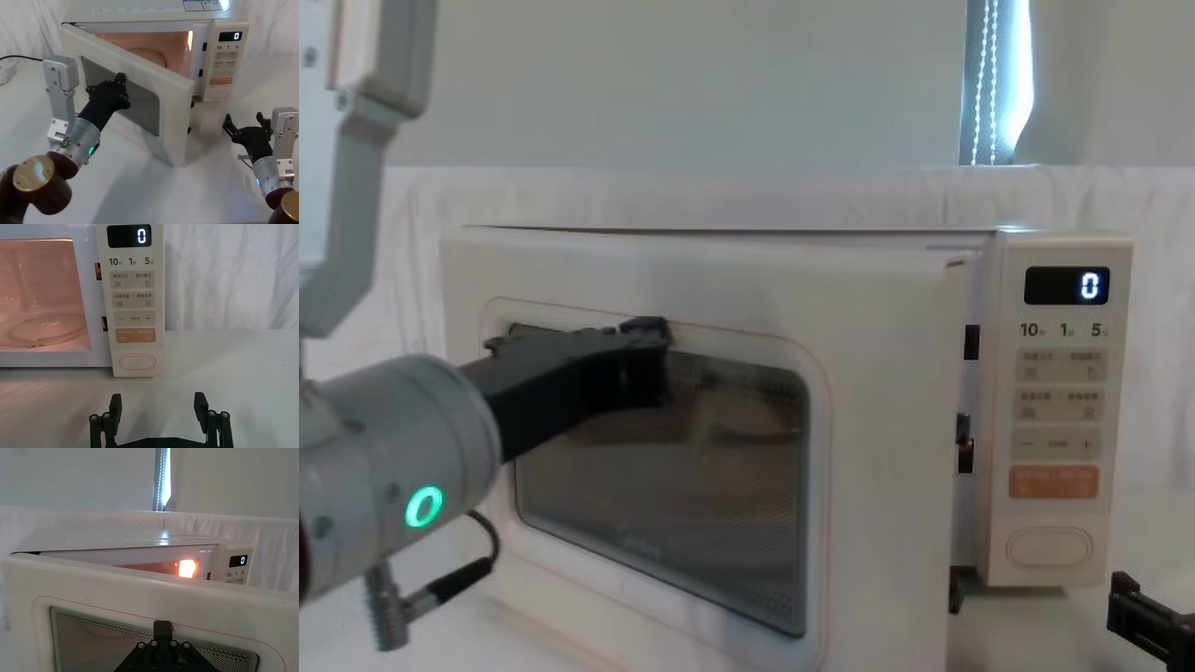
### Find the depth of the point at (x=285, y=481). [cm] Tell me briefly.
Roughly 102.5 centimeters from the viewpoint.

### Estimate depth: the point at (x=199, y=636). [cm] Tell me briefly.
Close to 17.0 centimeters.

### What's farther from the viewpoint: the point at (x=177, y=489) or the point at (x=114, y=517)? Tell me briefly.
The point at (x=177, y=489).

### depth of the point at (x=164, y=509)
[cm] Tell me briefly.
About 89.8 centimeters from the camera.

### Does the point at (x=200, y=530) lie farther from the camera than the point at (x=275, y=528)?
no

